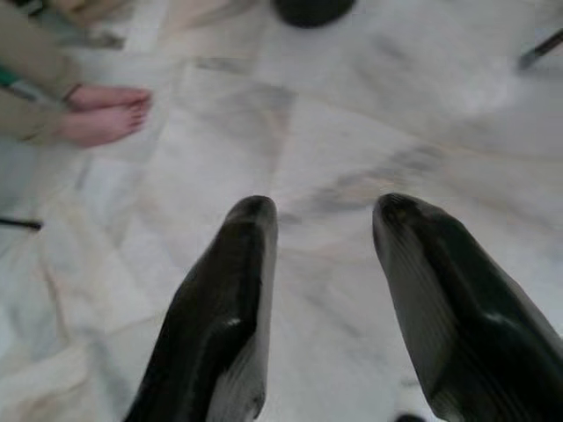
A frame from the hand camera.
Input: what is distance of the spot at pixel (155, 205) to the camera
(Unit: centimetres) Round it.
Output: 83
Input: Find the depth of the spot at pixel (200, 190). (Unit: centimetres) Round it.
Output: 81
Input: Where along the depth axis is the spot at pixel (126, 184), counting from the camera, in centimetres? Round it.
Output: 86
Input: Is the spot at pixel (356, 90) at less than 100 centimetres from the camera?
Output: Yes
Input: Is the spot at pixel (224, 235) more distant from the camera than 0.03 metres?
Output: Yes
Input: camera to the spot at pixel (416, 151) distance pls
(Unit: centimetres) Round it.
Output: 74
